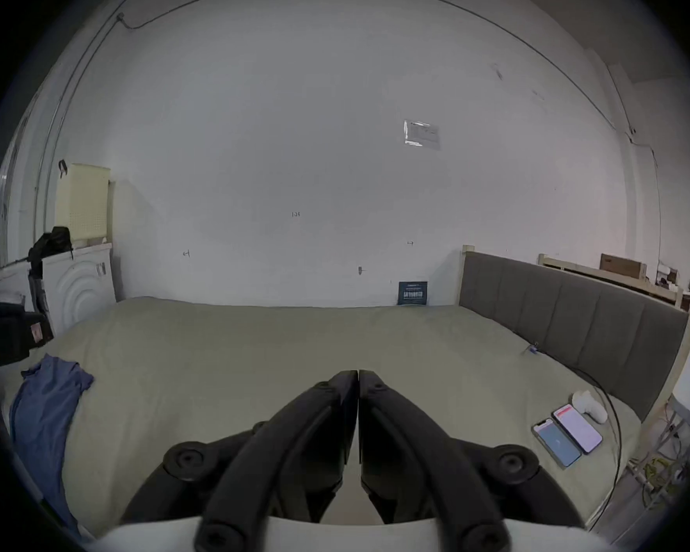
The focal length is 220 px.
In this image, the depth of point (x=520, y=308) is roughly 67.5 cm.
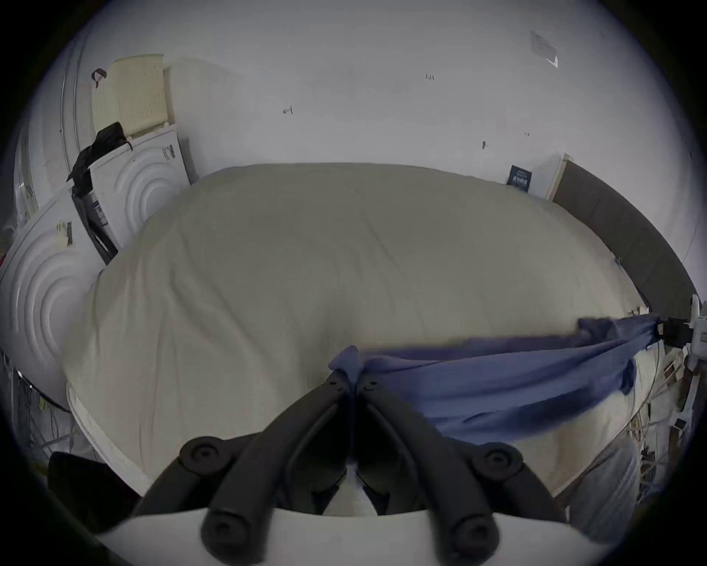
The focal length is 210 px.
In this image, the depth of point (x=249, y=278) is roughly 31.1 cm.
